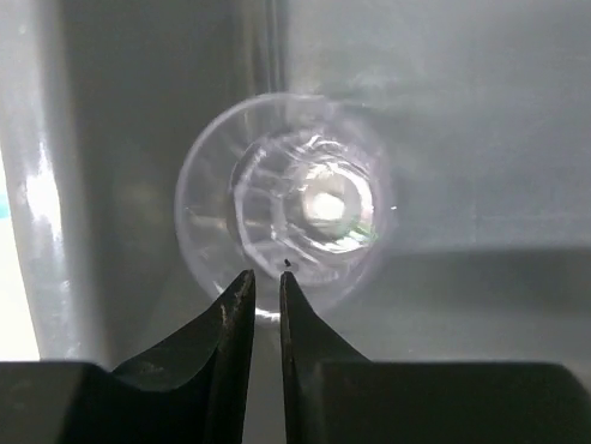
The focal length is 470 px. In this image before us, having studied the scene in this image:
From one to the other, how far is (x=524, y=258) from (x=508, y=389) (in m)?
0.244

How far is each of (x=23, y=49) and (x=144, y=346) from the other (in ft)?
0.339

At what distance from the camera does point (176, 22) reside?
193 mm

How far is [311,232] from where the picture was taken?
0.879 ft

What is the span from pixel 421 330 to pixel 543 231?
85 mm

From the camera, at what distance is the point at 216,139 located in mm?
241

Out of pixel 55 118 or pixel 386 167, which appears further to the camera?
pixel 386 167

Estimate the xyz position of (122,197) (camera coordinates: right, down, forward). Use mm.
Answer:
(-59, -8, 158)

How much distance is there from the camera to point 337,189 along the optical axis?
0.864ft

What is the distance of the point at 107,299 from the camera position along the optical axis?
0.493ft

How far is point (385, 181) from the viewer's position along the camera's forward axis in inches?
10.17

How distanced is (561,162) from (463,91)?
0.061 metres

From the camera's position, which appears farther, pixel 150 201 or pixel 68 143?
pixel 150 201

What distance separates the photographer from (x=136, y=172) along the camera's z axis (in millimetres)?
167

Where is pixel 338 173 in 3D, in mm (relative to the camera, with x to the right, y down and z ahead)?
(24, -27, 261)

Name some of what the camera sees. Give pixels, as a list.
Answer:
- clear plate (285, 205)

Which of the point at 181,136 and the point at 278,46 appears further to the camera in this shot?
the point at 278,46

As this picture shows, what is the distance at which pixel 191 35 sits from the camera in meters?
0.205
